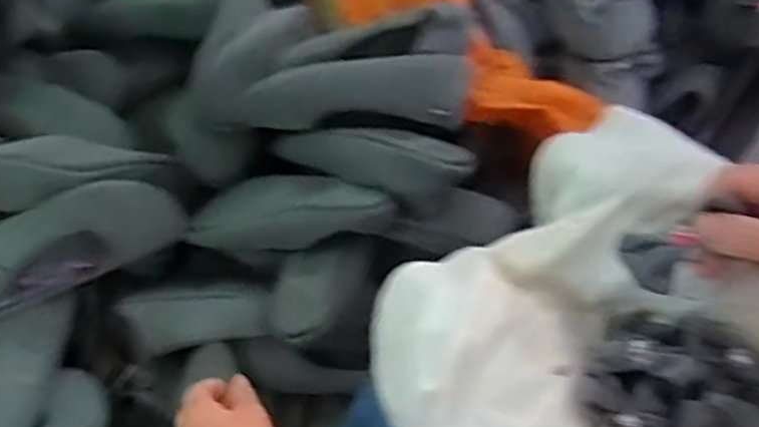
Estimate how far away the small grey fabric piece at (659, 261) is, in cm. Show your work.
Edge pixels: (619, 254), (691, 254)
Physical size ≈ 4.3 cm
Size in the image = 691 − 619 = 72 px
Focal length ≈ 680 px
Distance = focal length × physical size / size in the image = 680 × 4.3 / 72 = 40.6 cm
